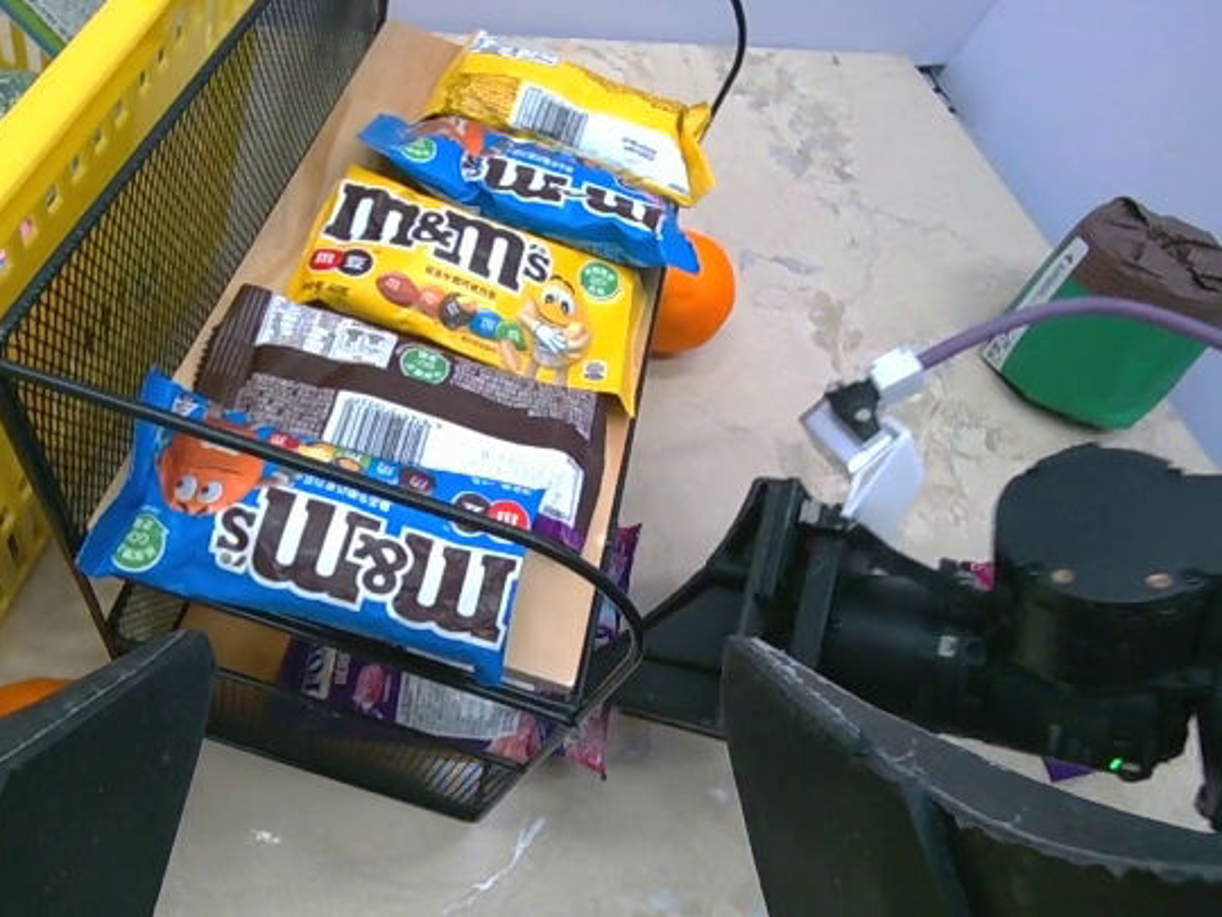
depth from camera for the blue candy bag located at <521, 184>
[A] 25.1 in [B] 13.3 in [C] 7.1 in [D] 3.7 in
B
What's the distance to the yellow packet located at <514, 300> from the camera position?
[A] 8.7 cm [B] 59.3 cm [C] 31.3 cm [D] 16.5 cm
C
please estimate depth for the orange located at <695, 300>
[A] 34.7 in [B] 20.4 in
B
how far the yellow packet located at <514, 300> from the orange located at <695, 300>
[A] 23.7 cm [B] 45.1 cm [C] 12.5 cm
A
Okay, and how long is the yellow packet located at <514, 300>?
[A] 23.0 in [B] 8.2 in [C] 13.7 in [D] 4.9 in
D
